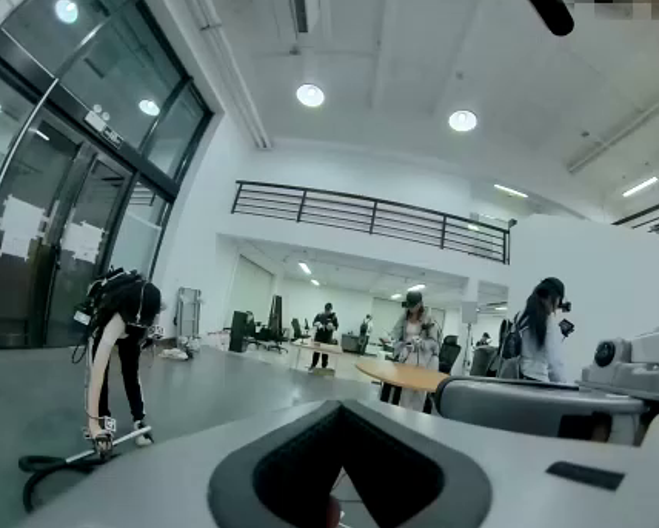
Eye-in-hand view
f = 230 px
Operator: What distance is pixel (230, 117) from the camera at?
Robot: Its depth is about 408.2 centimetres.
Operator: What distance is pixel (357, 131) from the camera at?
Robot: Its depth is about 478.6 centimetres.
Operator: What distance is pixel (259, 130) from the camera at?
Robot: Its depth is about 464.7 centimetres.
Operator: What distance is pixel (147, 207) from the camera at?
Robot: Its depth is about 309.4 centimetres.
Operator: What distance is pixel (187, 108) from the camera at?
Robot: Its depth is about 336.5 centimetres.
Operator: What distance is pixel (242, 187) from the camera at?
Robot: Its depth is about 493.7 centimetres.
